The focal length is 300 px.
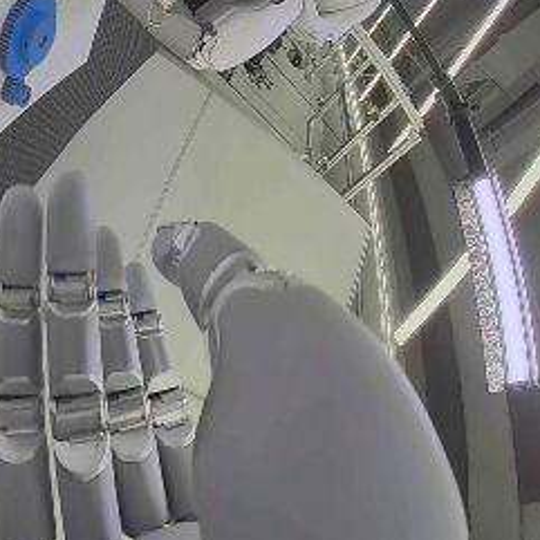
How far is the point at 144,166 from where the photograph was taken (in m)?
1.082

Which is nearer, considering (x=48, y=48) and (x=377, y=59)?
(x=48, y=48)

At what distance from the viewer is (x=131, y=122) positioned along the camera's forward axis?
105.2 centimetres

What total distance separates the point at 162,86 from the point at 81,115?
0.843 m

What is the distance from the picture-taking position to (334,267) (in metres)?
1.568

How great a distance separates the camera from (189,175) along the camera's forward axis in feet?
3.858

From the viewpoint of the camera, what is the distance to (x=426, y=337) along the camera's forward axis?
255.9cm

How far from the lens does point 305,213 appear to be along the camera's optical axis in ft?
4.806

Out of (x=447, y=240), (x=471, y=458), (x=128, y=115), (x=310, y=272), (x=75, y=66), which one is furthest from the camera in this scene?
(x=447, y=240)

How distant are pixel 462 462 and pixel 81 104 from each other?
2.813 meters

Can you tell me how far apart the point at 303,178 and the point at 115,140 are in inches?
33.55

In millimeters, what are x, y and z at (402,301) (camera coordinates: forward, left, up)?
(2961, -1353, -219)

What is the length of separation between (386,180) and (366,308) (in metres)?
1.267

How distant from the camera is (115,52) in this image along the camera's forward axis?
37.9 cm

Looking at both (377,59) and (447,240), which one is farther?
(447,240)

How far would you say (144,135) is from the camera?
3.543 ft

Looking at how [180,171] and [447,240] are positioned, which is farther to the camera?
[447,240]

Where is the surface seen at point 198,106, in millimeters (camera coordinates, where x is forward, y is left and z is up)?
(1194, 281, 557)

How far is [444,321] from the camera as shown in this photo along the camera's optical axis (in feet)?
7.905

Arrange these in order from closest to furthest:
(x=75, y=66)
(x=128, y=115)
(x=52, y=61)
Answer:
(x=52, y=61) → (x=75, y=66) → (x=128, y=115)

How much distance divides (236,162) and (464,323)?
2110mm

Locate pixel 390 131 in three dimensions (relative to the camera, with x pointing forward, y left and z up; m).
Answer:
(3.362, -1.427, 1.325)

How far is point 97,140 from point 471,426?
280.7 cm
